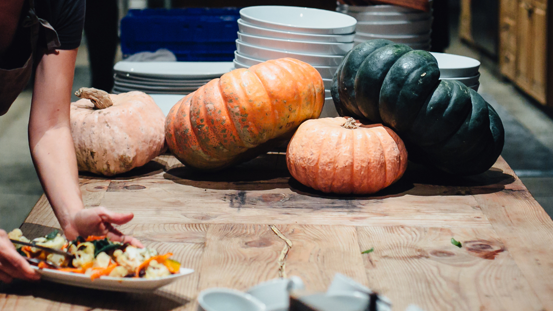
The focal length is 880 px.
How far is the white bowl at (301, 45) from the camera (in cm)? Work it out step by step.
Opposite edges: (237, 38), (349, 49)
Real size ≈ 28.4 cm
Size in pixels = √((349 - 237)² + (49 - 38)²) = 113 px
Distance from the camera = focal length × real size / size in pixels = 880 × 28.4 / 113 = 221.2 cm
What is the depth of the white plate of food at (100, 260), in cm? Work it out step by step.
Opposite edges: (17, 249), (193, 271)
Real size ≈ 27.5 cm
Size in pixels = √((193 - 17)² + (271 - 249)²) = 177 px
Distance from the camera = focal length × real size / size in pixels = 880 × 27.5 / 177 = 136.7 cm
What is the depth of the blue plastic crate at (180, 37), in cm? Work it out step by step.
Opposite edges: (120, 33), (236, 33)
Real size ≈ 37.8 cm
Size in pixels = 236 - 120 = 116 px
Distance from the camera = focal length × real size / size in pixels = 880 × 37.8 / 116 = 286.8 cm
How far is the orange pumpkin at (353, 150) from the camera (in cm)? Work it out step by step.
Opposite edges: (286, 153), (407, 157)
Real size ≈ 25.5 cm
Size in pixels = √((407 - 286)² + (157 - 153)²) = 121 px
Distance from the camera = focal length × real size / size in pixels = 880 × 25.5 / 121 = 185.5 cm
